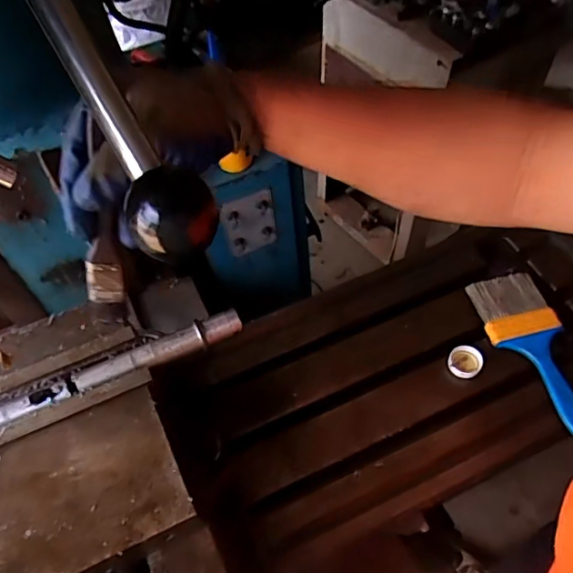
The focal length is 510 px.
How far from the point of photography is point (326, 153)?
1.238 feet

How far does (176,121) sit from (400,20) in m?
1.13

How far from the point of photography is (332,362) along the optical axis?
0.53 metres

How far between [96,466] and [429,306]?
0.37 metres

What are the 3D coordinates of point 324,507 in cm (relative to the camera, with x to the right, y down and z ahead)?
(3.4, 19.8, 43.6)

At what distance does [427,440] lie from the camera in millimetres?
468

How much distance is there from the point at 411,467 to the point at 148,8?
145.0cm

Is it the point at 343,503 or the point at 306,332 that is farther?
the point at 306,332

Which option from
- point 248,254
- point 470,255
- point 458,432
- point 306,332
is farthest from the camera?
point 248,254

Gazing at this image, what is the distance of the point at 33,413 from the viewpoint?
38.5 cm

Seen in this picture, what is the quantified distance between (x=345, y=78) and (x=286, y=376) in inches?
47.62

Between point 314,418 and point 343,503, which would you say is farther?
point 314,418

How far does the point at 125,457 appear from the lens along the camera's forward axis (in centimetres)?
36.1

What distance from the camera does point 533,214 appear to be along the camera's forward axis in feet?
1.26

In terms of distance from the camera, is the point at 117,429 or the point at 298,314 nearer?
the point at 117,429

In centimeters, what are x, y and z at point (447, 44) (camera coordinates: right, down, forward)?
(35.2, -51.9, 119.3)

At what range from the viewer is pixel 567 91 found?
2.23 meters

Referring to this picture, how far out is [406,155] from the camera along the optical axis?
1.222 feet

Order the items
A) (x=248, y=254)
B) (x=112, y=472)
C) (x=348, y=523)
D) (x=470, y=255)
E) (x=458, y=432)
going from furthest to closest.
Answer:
1. (x=248, y=254)
2. (x=470, y=255)
3. (x=458, y=432)
4. (x=348, y=523)
5. (x=112, y=472)

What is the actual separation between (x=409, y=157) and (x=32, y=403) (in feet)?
1.10

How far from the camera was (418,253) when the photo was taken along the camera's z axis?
0.60 metres

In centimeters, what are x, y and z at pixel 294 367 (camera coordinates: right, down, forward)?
(0.9, 8.6, 52.4)

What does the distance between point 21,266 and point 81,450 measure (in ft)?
1.36
